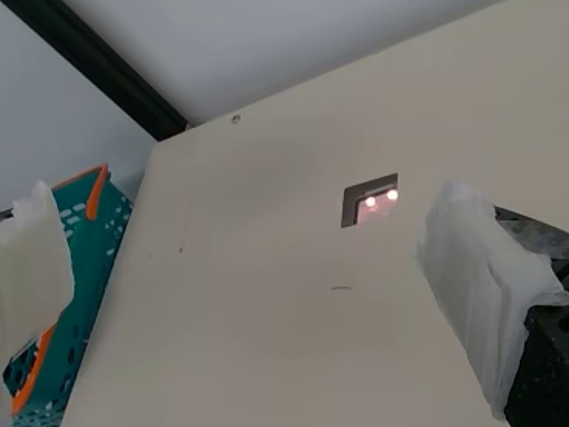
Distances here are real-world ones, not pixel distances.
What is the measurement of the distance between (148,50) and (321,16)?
0.250 metres

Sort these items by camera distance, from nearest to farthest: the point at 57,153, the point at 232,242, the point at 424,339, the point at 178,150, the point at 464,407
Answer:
1. the point at 464,407
2. the point at 424,339
3. the point at 232,242
4. the point at 178,150
5. the point at 57,153

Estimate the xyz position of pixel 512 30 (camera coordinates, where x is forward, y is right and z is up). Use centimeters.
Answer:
(62.0, 23.3, 18.7)

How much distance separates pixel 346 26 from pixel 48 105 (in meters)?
0.494

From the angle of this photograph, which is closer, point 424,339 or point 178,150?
point 424,339

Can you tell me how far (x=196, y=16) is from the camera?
788mm

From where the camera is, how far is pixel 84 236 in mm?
798

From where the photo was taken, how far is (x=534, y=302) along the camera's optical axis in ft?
0.284

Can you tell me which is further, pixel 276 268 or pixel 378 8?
pixel 378 8

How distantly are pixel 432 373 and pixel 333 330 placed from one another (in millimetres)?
107

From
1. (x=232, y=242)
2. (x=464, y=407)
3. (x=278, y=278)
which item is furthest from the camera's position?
(x=232, y=242)

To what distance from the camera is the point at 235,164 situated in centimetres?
77.6

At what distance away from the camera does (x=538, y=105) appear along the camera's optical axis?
1.800 feet

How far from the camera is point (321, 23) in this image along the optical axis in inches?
30.29

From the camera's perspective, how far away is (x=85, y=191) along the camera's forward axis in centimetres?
93.0

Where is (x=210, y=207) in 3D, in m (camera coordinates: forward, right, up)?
(0.757, -0.092, 0.007)

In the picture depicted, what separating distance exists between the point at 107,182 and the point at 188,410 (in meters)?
0.402

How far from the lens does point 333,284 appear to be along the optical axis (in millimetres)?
577

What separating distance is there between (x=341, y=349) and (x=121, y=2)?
0.537m

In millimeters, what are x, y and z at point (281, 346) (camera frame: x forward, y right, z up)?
(574, -3, -126)

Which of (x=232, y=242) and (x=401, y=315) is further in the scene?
(x=232, y=242)

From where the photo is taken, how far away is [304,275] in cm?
60.5

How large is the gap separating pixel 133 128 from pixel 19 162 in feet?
0.889
